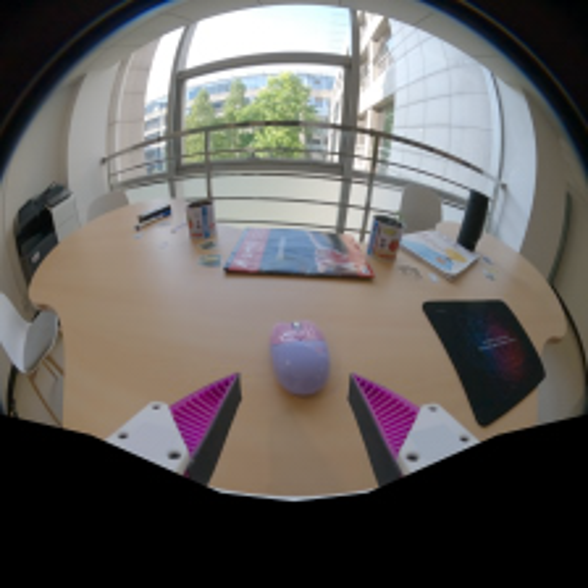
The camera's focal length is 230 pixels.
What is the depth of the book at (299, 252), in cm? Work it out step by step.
Real span ≈ 27.6 cm
Endpoints: (235, 249), (364, 255)
Span in the image = √((364 − 235)² + (255 − 249)²) = 129 px
Distance from the camera = focal length × real span ÷ span in the image = 230 × 27.6 ÷ 129 = 49.2 cm
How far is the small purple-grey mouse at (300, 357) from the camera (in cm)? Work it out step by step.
Real span ≈ 5.8 cm
Endpoints: (273, 362), (327, 353)
Span in the image = √((327 − 273)² + (362 − 353)²) = 55 px
Distance from the camera = focal length × real span ÷ span in the image = 230 × 5.8 ÷ 55 = 24.3 cm
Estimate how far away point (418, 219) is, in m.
1.25
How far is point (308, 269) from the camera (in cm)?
42.0
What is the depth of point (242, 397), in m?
0.22
